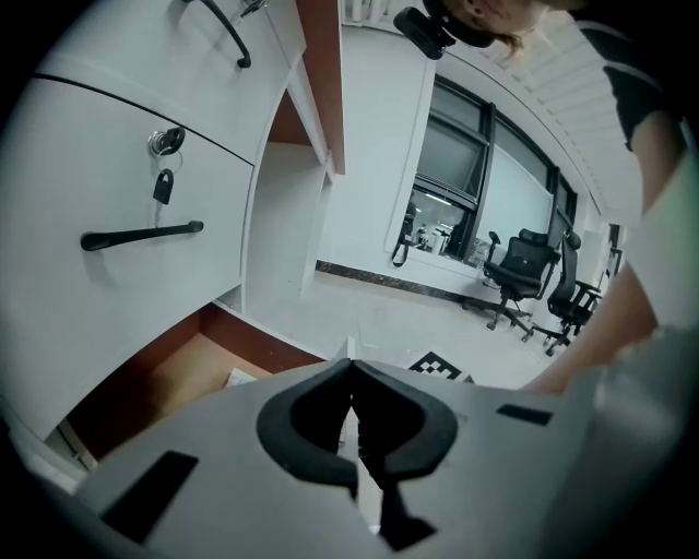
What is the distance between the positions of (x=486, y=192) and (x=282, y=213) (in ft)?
7.08

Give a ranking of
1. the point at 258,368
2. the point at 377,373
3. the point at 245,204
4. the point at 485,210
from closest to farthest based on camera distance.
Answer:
1. the point at 377,373
2. the point at 245,204
3. the point at 258,368
4. the point at 485,210

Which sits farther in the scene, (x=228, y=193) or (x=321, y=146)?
(x=321, y=146)

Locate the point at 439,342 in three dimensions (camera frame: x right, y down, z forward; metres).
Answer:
(0.463, 0.318, 0.741)

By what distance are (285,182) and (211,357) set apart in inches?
28.12

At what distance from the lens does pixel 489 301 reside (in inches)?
60.09

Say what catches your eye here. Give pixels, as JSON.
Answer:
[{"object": "black bar handle", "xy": [143, 235]}, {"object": "round lock", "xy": [164, 147]}]

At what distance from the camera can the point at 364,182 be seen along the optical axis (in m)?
1.20

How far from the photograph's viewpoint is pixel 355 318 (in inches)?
31.33

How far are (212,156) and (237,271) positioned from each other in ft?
0.56

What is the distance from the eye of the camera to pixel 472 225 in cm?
157.9

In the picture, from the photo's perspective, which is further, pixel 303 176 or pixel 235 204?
pixel 303 176

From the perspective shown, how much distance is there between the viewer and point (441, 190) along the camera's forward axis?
146.3 cm

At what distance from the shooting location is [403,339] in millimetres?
710

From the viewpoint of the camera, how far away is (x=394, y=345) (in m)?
0.65

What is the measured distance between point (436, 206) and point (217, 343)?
2.03 m

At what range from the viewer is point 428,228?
165.3 cm

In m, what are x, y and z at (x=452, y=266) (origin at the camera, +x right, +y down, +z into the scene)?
(1.002, -0.118, 1.421)
